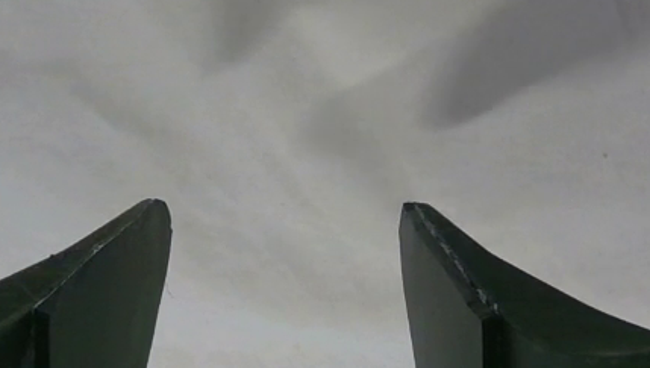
<question>what is distance of the point at (446, 152) to the camera
I need it in cm. Reply in plain English.</question>
<answer>The camera's distance to the point at (446, 152) comes out to 17.4 cm.</answer>
<question>what is distance of the point at (453, 53) to the camera
I need it in cm. Reply in plain English.</question>
<answer>The camera's distance to the point at (453, 53) comes out to 15.5 cm.</answer>
<question>what is distance of the point at (632, 173) to the camera
I need it in cm. Reply in plain English.</question>
<answer>The camera's distance to the point at (632, 173) comes out to 16.8 cm.</answer>
